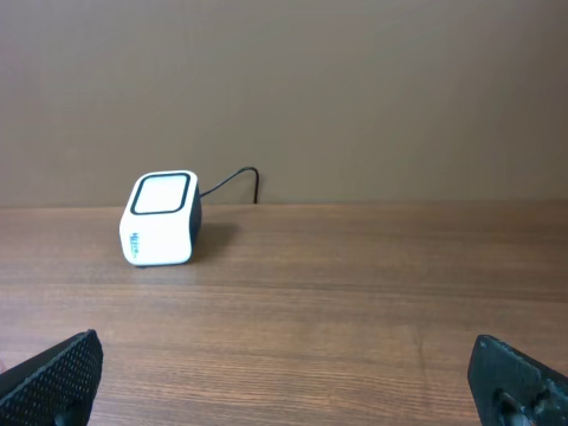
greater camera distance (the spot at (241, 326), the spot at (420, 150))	The spot at (420, 150)
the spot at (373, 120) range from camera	56.3 cm
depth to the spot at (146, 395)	31.2 cm
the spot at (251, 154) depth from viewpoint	61.0 cm
